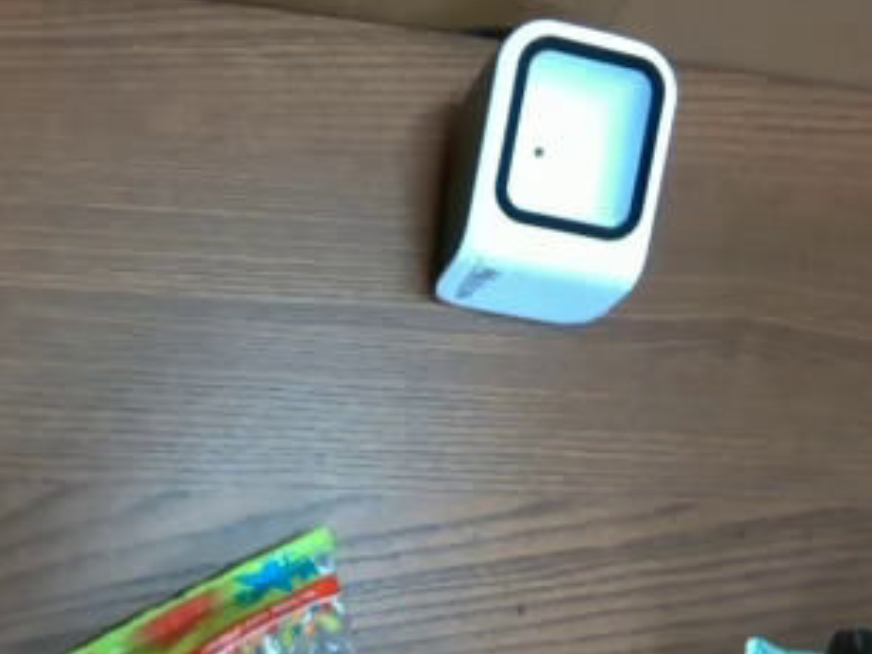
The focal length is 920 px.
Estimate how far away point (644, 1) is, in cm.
48.7
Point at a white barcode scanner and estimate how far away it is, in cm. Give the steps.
Location: (576, 94)
Opposite edges: (529, 319), (582, 29)
Apparent span = √((582 − 529)² + (319 − 29)²) = 295 px
True span ≈ 13.8 cm
Distance = focal length × true span ÷ apparent span = 920 × 13.8 ÷ 295 = 43.0 cm
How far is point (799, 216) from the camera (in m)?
0.526
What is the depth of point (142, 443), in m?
0.419
